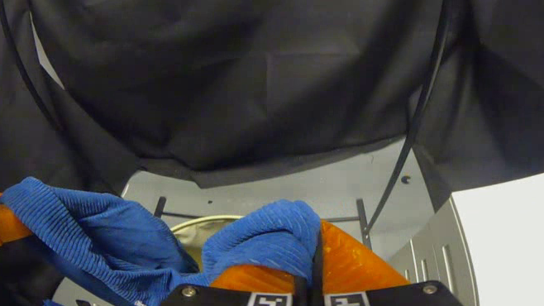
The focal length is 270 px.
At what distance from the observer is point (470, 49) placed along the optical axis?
67.0 centimetres

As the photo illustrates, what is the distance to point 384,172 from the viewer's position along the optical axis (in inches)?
40.90

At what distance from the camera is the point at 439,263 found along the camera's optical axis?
1.310 feet

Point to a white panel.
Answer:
[538,230]

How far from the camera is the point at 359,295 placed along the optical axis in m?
0.08

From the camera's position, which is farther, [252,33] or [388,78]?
[388,78]

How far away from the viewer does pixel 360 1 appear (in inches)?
27.63

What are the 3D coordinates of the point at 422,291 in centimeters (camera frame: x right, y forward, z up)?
(4.8, 7.0, -5.9)

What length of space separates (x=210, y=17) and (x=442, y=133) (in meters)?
1.01

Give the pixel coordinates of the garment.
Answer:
(261, 234)

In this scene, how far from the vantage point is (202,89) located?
87.5 centimetres

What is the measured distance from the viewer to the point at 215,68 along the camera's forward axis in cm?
82.4

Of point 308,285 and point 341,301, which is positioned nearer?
point 341,301

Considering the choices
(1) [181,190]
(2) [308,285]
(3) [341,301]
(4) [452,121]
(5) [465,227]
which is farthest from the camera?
(1) [181,190]

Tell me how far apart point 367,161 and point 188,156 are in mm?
745

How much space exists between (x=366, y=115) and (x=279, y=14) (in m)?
0.55

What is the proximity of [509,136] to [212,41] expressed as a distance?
105.7 centimetres

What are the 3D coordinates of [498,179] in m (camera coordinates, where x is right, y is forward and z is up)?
(0.788, 0.693, -0.157)

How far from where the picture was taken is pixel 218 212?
3.254 feet
